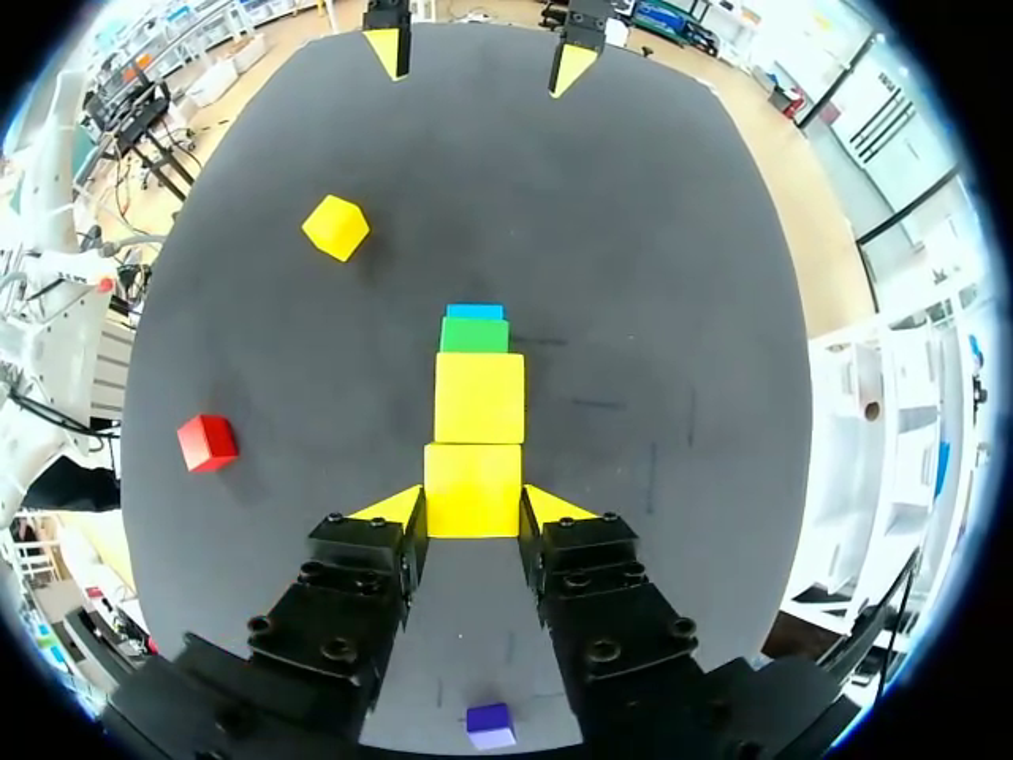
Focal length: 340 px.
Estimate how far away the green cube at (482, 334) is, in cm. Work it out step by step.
True size ≈ 2.8 cm
Opposite edges: (442, 334), (508, 334)
Apparent size = 508 - 442 = 66 px
Distance = focal length * true size / apparent size = 340 * 2.8 / 66 = 14.4 cm
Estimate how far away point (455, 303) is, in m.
0.208
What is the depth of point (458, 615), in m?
0.171
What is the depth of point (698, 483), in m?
0.192
